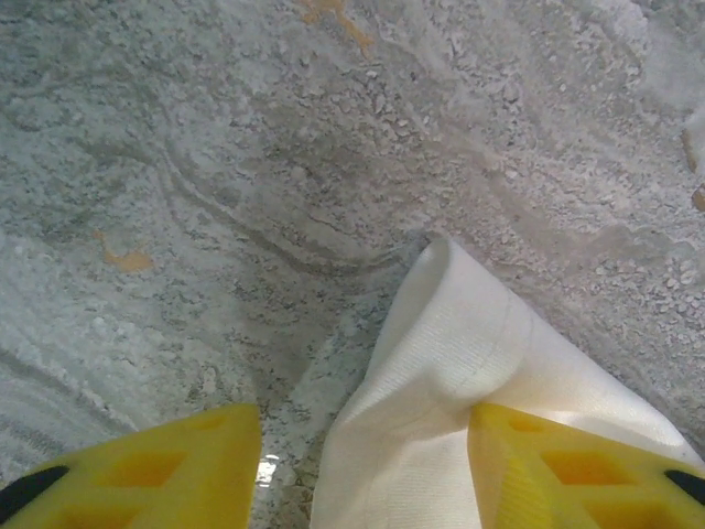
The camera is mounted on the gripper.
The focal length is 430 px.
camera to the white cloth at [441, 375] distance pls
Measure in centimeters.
8.8 cm
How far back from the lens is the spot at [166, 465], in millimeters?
72 mm
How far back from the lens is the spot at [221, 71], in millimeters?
82 mm
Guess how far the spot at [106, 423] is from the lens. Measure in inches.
3.6 in
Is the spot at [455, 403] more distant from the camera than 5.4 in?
nope
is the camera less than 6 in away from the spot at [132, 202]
yep
